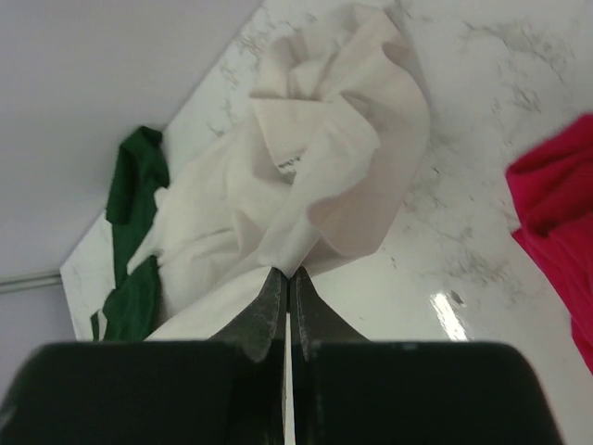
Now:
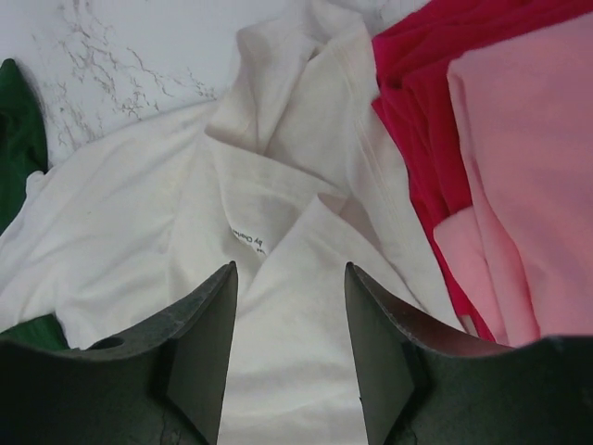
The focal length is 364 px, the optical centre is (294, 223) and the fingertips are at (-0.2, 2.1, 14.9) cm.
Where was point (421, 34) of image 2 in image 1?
[564, 171]
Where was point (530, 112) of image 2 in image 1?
out of view
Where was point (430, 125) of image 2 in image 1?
[589, 278]
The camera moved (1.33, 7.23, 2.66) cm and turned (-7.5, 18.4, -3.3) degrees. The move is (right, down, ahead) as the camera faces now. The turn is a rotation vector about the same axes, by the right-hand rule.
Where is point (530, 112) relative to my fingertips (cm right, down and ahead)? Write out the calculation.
Same point in image 1: out of view, so can't triangulate
Depth: about 15.6 cm
Right of the camera: about 10.3 cm
Down from the camera: about -4.8 cm
From the fingertips = (right, down, depth) - fingertips = (10.3, -4.8, 15.6) - (-0.2, 2.1, 14.9) = (10.5, -6.9, 0.7) cm
Would the fingertips close on that exact spot? no
